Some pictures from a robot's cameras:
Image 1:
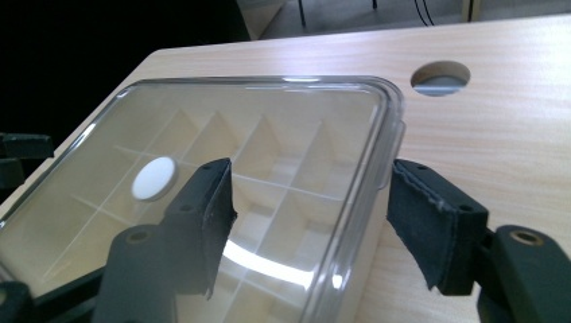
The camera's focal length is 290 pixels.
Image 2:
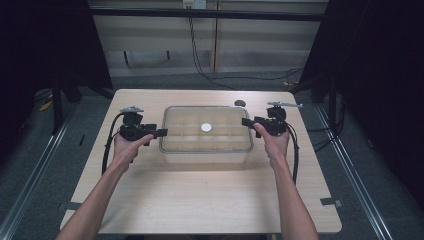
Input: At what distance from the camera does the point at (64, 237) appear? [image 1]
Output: 256 mm
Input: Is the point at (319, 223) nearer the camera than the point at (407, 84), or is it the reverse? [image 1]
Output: the point at (319, 223)
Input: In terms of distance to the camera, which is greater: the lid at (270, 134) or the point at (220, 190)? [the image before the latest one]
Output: the lid at (270, 134)
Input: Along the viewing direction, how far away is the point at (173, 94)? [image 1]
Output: 294 mm
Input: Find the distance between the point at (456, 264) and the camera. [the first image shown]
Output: 69 mm
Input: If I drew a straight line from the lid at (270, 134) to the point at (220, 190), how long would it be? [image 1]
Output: 180 mm
